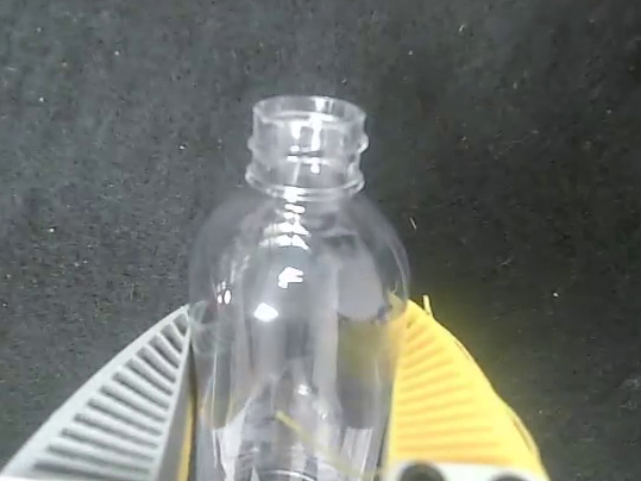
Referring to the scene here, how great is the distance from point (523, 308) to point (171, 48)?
11.5 cm

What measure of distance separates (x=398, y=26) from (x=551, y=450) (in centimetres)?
13.1

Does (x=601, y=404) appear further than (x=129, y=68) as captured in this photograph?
Yes

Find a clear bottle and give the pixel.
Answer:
[303,226]

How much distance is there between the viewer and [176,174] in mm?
140

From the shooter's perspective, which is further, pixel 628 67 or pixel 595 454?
pixel 595 454

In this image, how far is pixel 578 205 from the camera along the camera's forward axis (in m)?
0.142

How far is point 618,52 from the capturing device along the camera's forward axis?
129mm

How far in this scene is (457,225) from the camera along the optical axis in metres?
0.144

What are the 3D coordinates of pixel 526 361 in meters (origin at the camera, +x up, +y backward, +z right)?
(-0.034, -0.158, 0.058)

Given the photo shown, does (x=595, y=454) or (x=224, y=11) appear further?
(x=595, y=454)

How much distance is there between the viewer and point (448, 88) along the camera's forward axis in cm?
13.2

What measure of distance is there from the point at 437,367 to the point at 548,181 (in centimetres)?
6.2

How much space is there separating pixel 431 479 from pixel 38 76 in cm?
12.5

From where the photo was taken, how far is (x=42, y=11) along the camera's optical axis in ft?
0.414

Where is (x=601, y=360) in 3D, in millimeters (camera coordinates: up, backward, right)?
(-34, -158, 79)

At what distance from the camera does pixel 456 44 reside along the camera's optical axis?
129 mm

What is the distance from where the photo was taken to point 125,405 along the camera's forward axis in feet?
0.302
